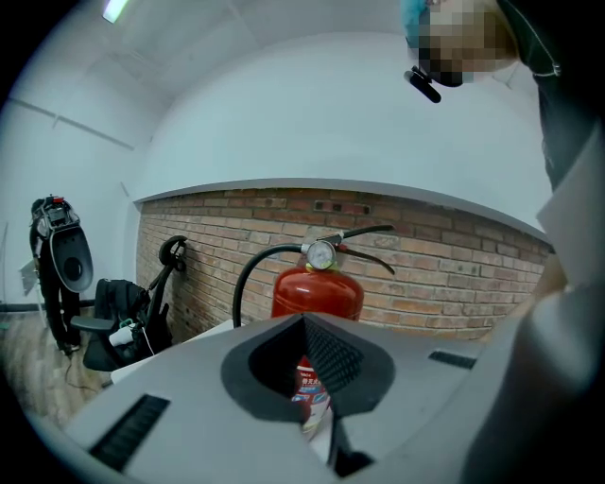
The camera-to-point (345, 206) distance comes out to 56.4 cm.
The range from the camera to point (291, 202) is 63.5 cm.
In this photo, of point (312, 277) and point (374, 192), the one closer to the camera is point (312, 277).
